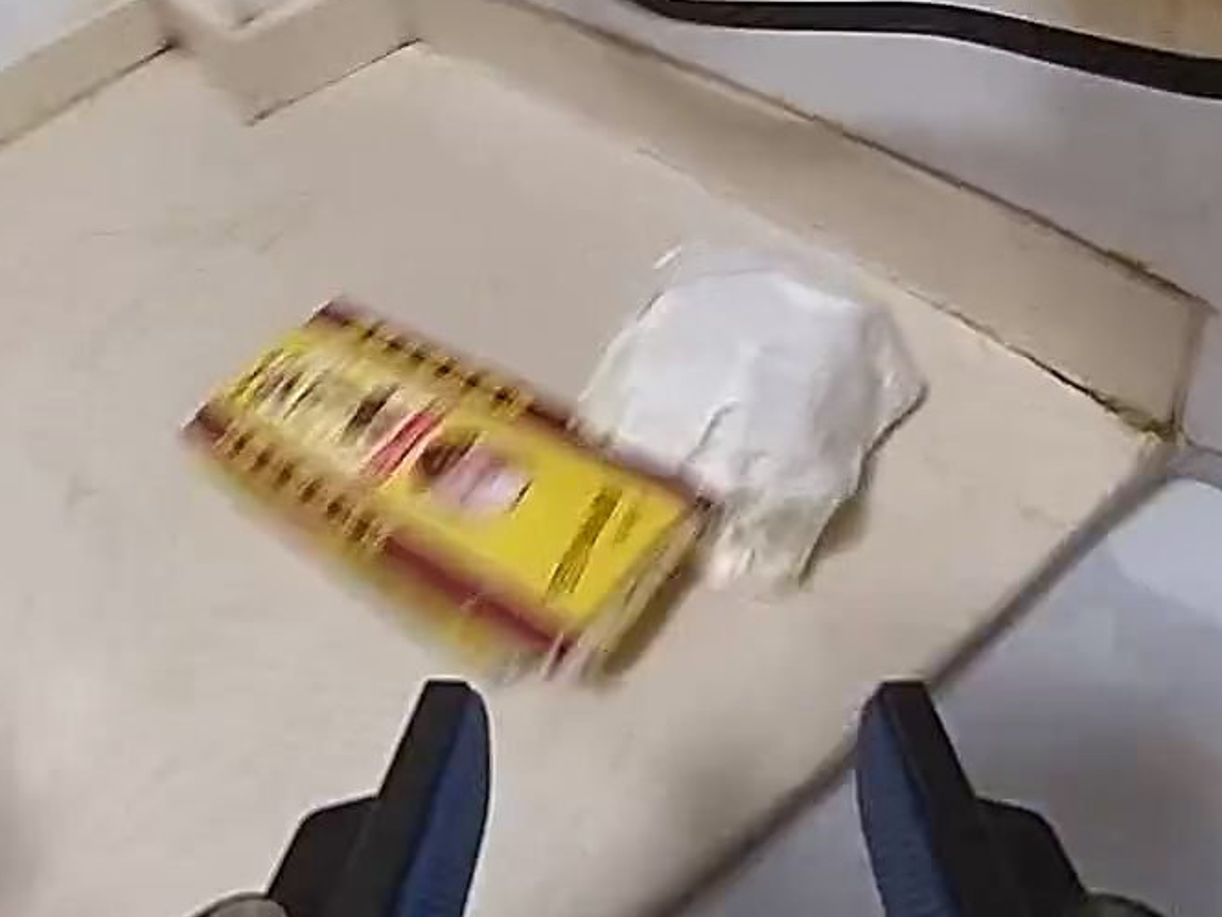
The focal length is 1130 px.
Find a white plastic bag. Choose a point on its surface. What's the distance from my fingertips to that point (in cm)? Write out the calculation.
Where the fingertips would meet: at (678, 722), depth ≈ 12.9 cm
White plastic bag: at (753, 374), depth ≈ 23.5 cm
Forward = object depth - fingertip depth = 23.5 - 12.9 = 10.6 cm
Right of the fingertips ≈ 1.7 cm
Down from the fingertips ≈ -4.4 cm
Straight-line distance = √(forward² + right² + down²) = √(10.6² + 1.7² + (-4.4)²) = 11.6 cm
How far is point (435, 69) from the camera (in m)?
0.472
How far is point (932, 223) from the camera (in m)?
0.290
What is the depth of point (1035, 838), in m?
0.090
